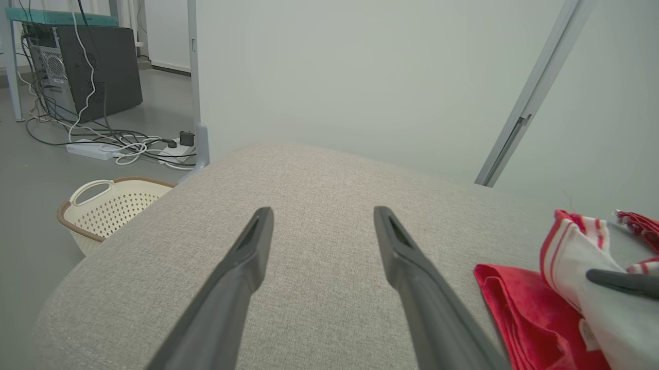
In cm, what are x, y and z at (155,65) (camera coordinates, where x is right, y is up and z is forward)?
(-227.7, 170.7, 320.3)

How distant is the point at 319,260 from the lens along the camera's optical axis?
25.1 centimetres

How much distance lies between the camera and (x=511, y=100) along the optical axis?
0.687 m

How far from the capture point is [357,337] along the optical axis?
195mm

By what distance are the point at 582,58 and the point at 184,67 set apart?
371.6 cm

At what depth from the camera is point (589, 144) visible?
69.9cm

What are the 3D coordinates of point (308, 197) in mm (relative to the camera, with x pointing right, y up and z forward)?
(-29, -2, 350)

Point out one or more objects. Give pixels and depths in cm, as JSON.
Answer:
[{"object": "garment", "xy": [519, 309], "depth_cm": 21.4}]

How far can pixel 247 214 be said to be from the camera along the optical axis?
298 mm

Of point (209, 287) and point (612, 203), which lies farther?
point (612, 203)

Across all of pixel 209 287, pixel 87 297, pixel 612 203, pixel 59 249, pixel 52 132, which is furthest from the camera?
pixel 52 132

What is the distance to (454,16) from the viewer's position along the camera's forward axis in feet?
2.048

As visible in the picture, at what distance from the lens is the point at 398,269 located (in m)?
0.075

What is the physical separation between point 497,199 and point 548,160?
47.8 cm

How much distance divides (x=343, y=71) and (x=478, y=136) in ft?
1.459

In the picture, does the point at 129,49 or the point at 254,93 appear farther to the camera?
the point at 129,49

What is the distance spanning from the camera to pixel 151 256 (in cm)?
23.2

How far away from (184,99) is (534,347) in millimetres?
2554
